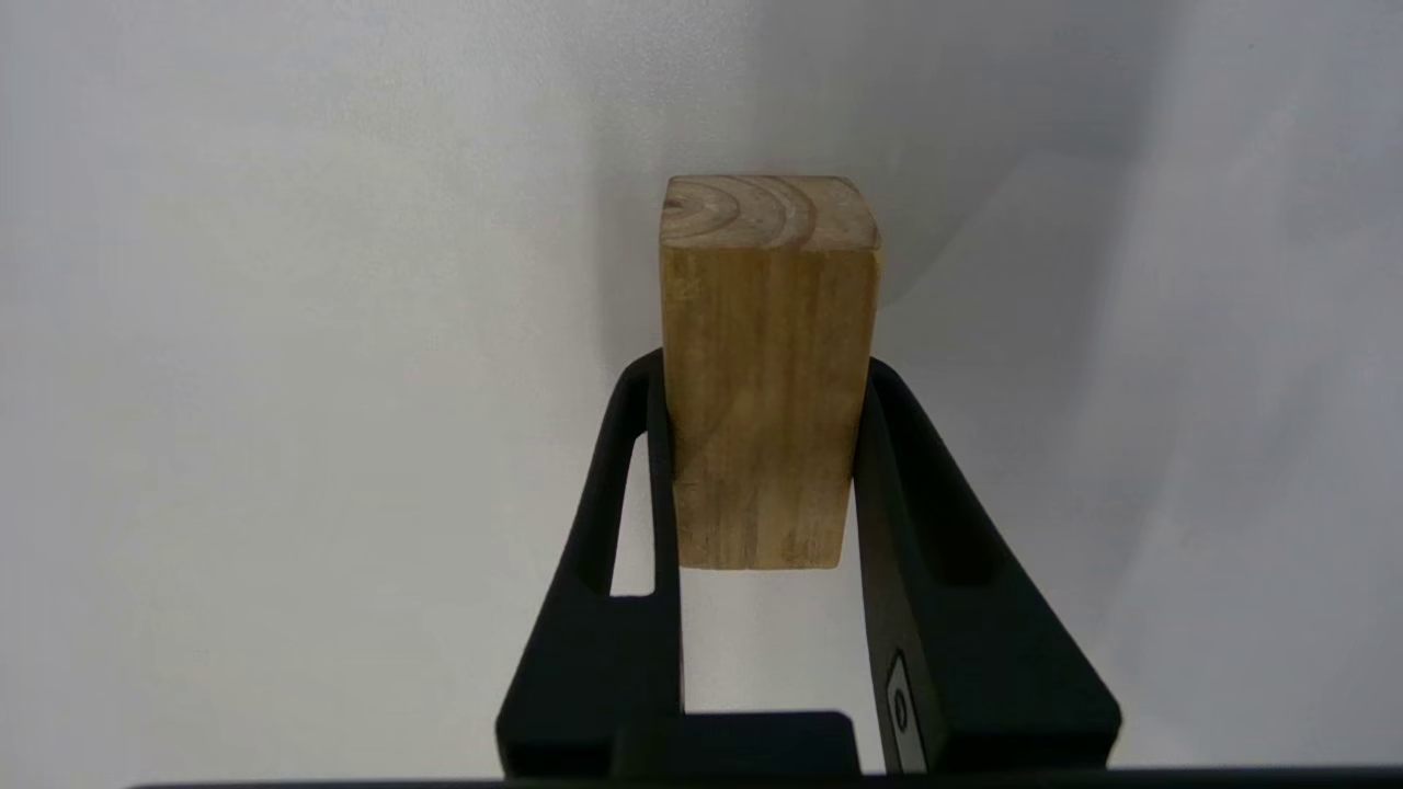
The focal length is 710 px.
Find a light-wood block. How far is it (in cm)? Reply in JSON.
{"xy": [767, 374], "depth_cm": 10.3}
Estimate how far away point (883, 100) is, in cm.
11.3
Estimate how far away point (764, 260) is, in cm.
9.4
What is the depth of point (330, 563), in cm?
18.7
